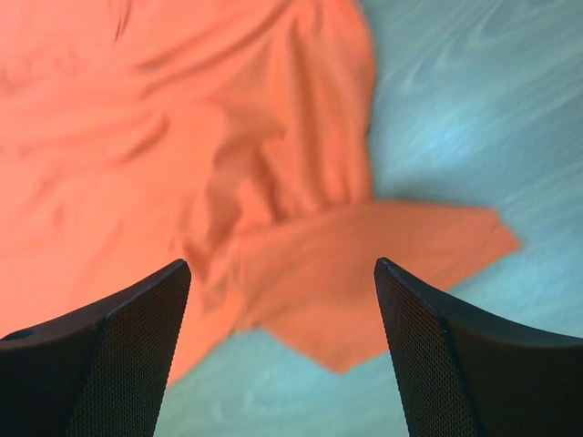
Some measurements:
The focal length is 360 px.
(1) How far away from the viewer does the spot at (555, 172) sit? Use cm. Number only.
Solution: 20.1
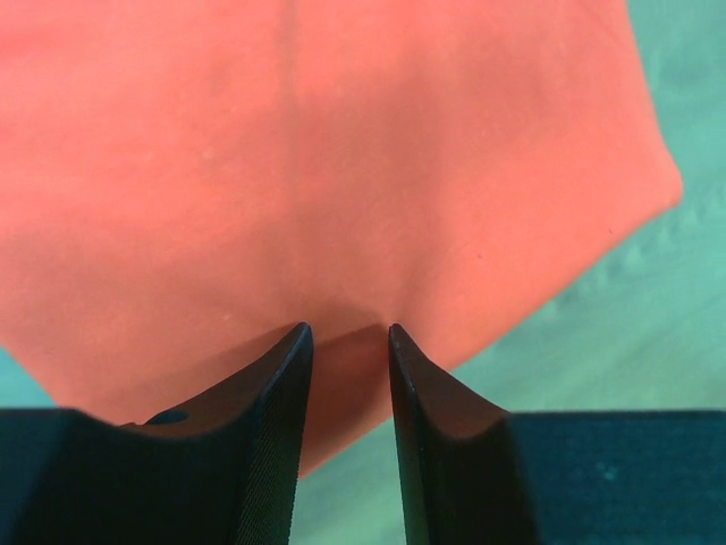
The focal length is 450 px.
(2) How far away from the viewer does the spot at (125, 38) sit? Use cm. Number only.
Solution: 12.0
